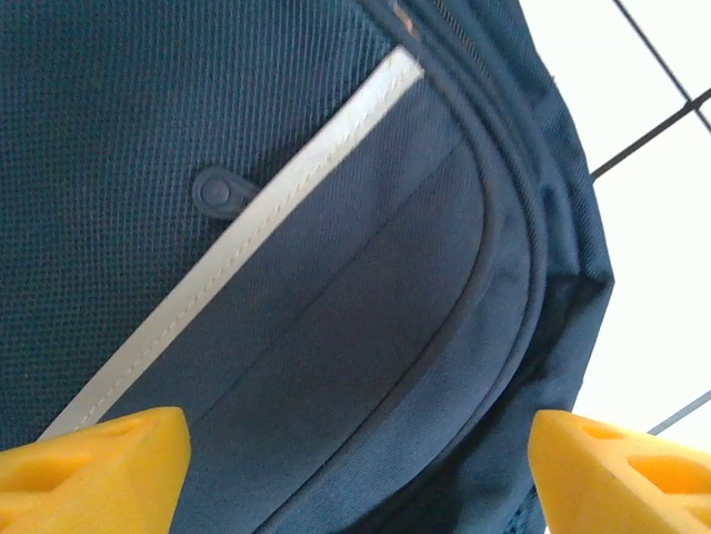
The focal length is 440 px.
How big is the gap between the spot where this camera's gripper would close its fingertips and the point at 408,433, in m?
0.04

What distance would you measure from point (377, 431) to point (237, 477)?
0.04 meters

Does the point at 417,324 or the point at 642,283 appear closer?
the point at 417,324

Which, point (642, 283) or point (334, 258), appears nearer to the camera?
point (334, 258)

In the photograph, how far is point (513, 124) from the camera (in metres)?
0.13

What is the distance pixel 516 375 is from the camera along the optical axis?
13.9 centimetres

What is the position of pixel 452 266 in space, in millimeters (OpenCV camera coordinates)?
(28, -1, 124)

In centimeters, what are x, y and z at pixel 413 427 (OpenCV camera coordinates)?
(1.8, 4.7, 13.0)

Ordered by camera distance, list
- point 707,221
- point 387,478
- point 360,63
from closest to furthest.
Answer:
point 360,63 < point 387,478 < point 707,221

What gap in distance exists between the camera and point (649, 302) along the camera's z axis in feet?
0.58

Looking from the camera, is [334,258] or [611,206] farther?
[611,206]

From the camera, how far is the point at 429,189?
0.12m

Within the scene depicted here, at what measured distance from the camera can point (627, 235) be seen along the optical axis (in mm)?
177

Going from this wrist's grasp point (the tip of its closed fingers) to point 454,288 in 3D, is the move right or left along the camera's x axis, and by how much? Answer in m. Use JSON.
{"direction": "right", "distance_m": 0.028}

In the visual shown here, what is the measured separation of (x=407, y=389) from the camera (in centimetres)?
12.6

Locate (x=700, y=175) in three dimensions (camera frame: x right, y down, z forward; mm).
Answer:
(139, -38, 174)

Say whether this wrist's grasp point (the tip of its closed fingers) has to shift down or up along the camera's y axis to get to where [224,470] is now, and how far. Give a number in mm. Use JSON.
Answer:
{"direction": "down", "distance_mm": 22}

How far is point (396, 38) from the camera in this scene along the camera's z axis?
0.11 meters

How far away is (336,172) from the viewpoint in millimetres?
114

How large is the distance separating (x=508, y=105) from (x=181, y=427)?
12.0cm

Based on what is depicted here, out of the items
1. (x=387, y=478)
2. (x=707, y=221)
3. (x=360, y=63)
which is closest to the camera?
(x=360, y=63)

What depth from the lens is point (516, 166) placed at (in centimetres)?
12.6

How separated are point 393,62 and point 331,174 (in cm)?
3.2

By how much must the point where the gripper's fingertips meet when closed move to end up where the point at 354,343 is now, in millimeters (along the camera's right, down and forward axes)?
(-1, -14, 29)

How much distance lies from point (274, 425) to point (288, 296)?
0.121 ft

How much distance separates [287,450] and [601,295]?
0.360ft

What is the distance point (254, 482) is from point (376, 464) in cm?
3.5
